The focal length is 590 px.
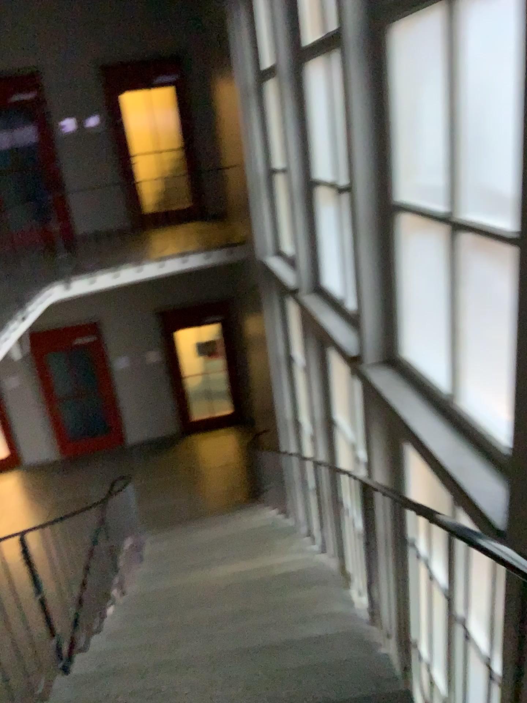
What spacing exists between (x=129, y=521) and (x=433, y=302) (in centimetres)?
326

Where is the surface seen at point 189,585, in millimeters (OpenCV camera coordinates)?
(-543, 1796, 4391)

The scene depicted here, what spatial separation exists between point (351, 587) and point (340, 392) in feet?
3.77

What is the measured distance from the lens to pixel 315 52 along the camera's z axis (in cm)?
355

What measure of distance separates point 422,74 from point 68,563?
3.02 m

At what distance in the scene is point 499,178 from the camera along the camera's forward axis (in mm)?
1963

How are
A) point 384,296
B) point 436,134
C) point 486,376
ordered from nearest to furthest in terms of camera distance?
point 486,376
point 436,134
point 384,296

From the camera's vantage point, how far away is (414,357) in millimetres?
3137

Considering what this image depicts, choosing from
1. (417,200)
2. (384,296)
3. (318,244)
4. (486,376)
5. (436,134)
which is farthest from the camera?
(318,244)

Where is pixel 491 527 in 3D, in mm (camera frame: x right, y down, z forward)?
(811, 649, 2086)

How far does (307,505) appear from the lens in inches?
192

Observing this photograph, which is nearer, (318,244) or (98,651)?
(98,651)

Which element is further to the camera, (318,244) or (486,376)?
(318,244)

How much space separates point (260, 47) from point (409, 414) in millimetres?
3224

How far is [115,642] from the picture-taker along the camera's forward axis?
334cm

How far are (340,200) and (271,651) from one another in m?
3.02

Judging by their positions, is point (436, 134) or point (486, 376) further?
point (436, 134)

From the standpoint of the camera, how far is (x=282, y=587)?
396 cm

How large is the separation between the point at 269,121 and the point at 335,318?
178 cm

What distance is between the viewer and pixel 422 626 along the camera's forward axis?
3.56 metres

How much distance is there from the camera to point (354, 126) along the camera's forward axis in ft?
9.81

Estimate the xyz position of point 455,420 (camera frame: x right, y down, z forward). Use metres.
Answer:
(0.88, 0.35, 2.69)

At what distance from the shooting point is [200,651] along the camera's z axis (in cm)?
306
